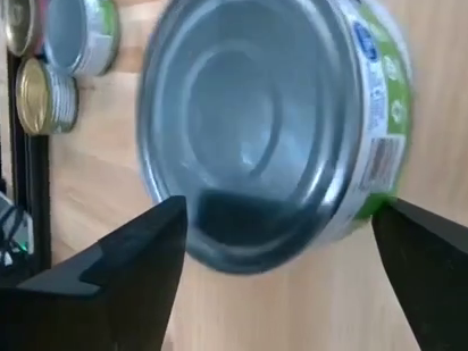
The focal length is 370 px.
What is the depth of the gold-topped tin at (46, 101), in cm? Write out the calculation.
True size ≈ 7.3 cm
Edges: (46, 65), (46, 134)
Apparent size = 134 - 65 = 69 px
Distance from the camera = focal length · true size / apparent size = 370 · 7.3 / 69 = 39.1 cm
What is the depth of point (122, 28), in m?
0.330
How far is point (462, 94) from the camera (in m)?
0.121
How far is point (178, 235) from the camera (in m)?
0.094
